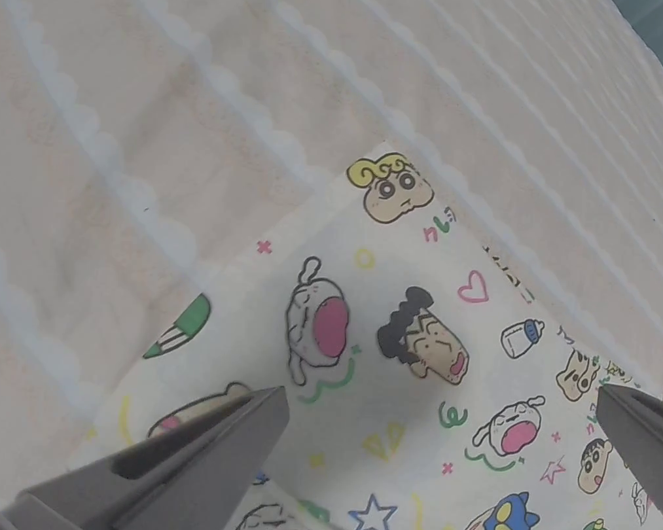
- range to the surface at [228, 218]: 175mm
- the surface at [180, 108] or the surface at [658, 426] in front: The surface at [658, 426]
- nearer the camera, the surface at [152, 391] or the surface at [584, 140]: The surface at [152, 391]
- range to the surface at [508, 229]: 227mm
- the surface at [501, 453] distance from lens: 181mm
